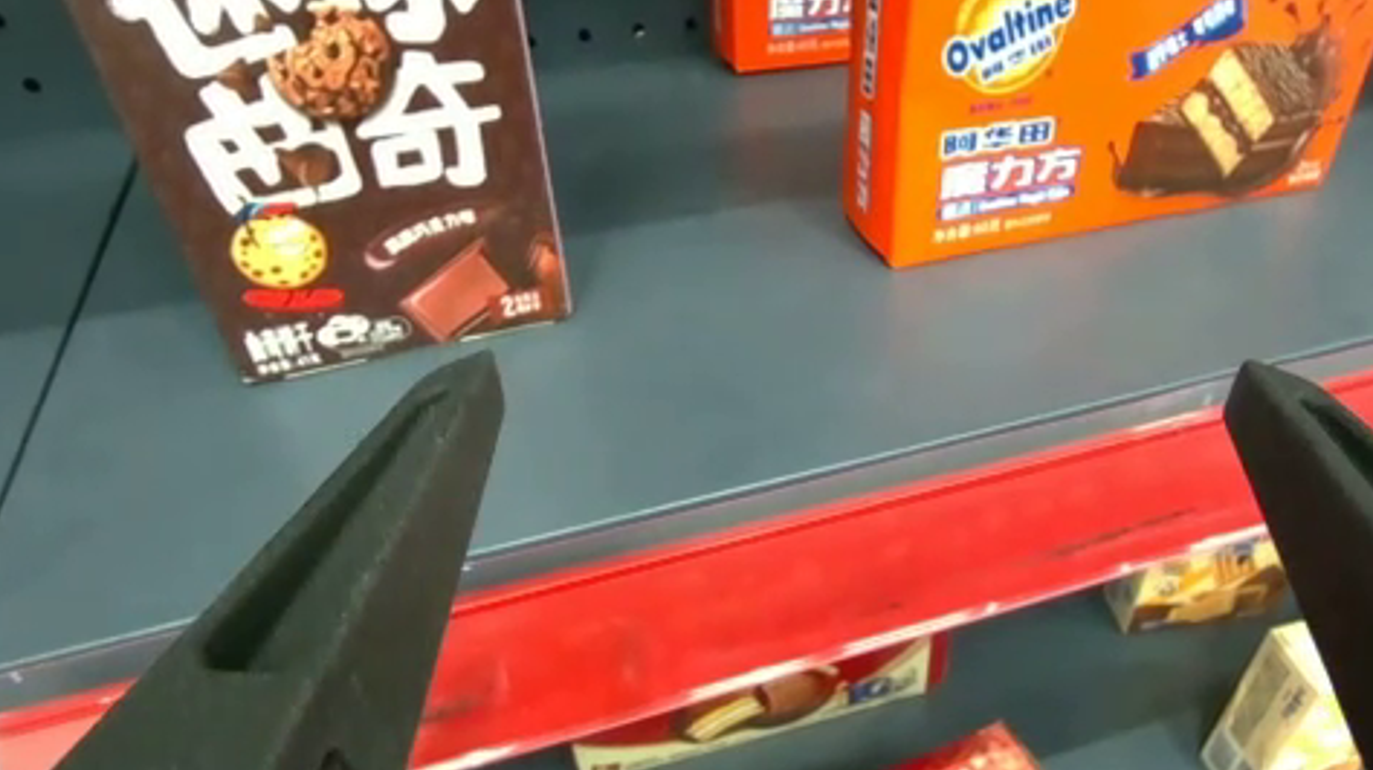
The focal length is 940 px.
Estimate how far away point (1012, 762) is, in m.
0.516
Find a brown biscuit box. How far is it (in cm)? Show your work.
Location: (302, 128)
Opposite edges: (134, 141), (532, 74)
Size in the image = √((532 - 134)² + (141 - 74)²) = 404 px
Real size ≈ 9.2 cm
Distance from the camera = focal length × real size / size in the image = 940 × 9.2 / 404 = 21.4 cm
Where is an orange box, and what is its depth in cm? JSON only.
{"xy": [1157, 70], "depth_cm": 30.1}
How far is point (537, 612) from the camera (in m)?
0.216
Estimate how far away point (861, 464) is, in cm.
24.1
